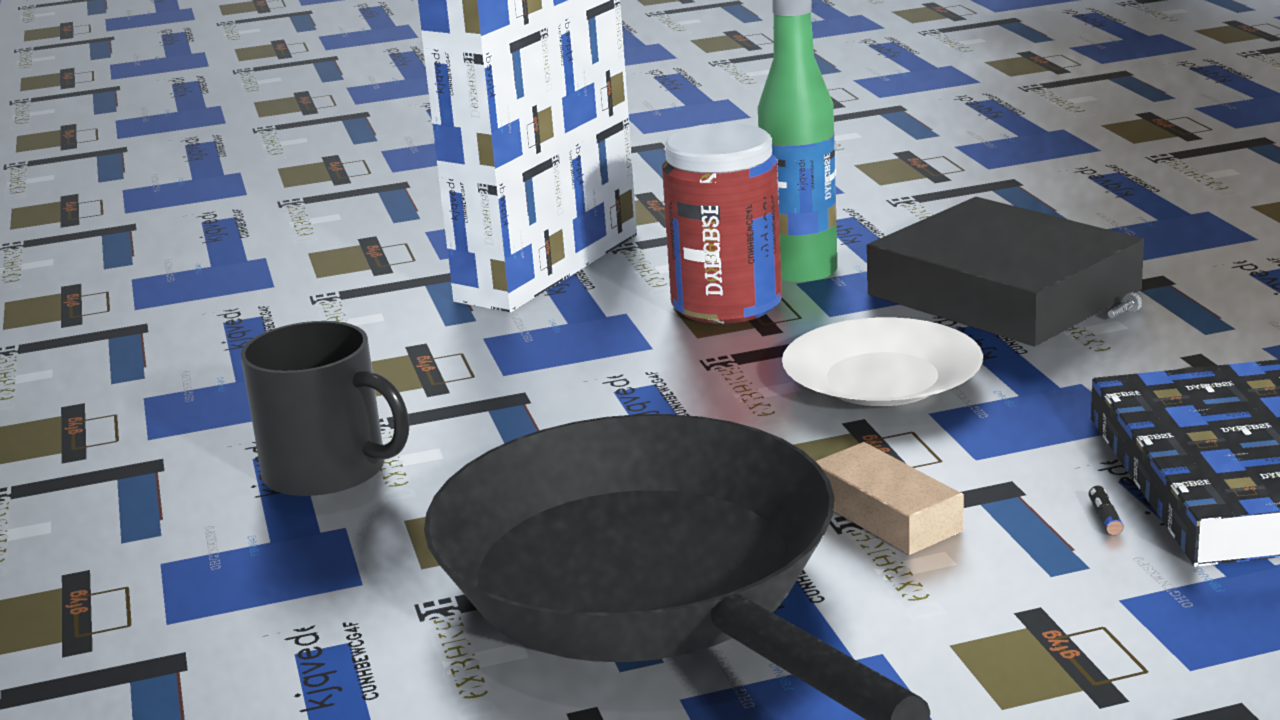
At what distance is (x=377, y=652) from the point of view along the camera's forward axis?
1043 mm

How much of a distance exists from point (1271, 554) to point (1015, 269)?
0.366 metres

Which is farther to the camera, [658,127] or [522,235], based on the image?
[658,127]

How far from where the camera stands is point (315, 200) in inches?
69.50

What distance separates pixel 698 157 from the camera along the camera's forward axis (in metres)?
1.377

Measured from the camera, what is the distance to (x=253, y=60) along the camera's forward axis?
2261mm

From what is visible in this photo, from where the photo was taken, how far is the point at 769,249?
55.81 inches

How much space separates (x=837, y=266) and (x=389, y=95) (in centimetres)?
74.5

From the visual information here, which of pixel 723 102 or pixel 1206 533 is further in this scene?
pixel 723 102

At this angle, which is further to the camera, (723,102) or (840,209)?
(723,102)

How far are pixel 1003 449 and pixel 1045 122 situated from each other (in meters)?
0.702

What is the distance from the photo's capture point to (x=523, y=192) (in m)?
1.466

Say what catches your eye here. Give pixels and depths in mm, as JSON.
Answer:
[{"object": "battery", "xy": [1105, 510], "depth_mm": 1112}, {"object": "box", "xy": [1005, 269], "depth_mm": 1379}]

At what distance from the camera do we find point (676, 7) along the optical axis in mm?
2358

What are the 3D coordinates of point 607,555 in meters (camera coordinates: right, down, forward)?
(-0.020, 0.118, 1.116)

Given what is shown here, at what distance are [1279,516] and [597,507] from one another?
16.04 inches

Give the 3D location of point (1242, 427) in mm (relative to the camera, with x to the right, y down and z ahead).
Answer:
(374, 42, 1153)

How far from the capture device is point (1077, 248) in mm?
1407
